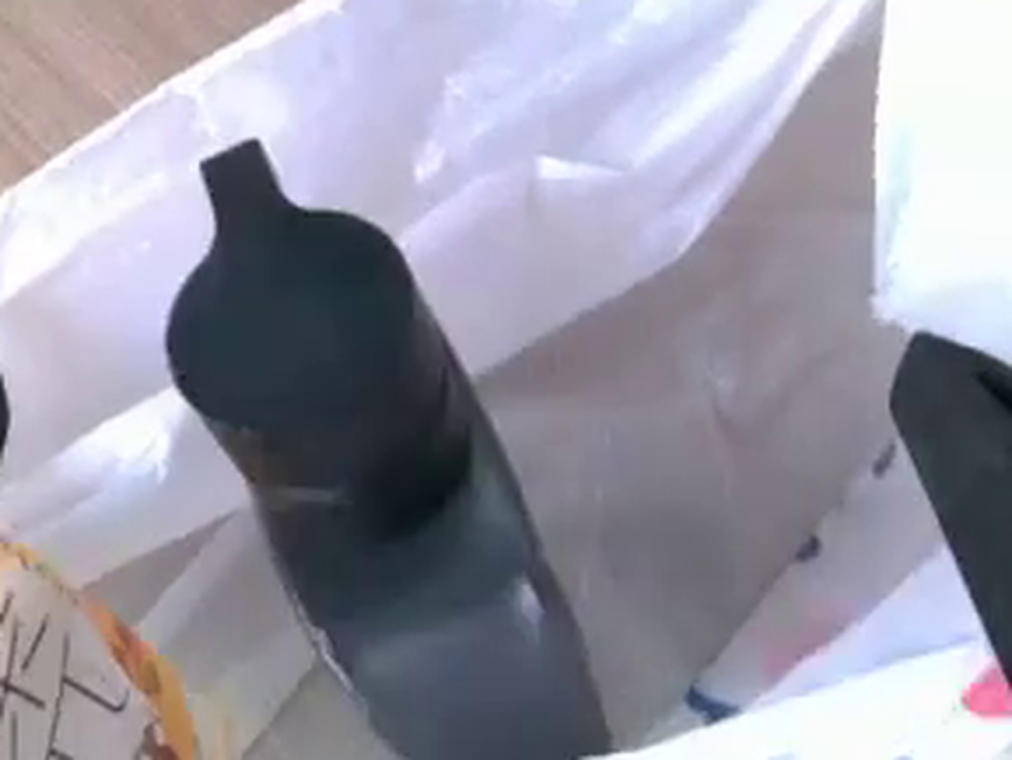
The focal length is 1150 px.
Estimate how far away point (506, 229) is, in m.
0.266
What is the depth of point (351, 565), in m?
0.152
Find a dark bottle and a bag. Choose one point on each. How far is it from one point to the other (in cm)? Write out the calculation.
Dark bottle: pixel (309, 358), depth ≈ 13.4 cm
Bag: pixel (817, 82), depth ≈ 25.4 cm
Gap in the image plane ≈ 12.8 cm
Depth gap = 25.4 − 13.4 = 12.0 cm
Total distance = √(gap in the image plane² + depth gap²) = √(12.8² + 12.0²) = 17.5 cm
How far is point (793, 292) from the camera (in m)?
0.250
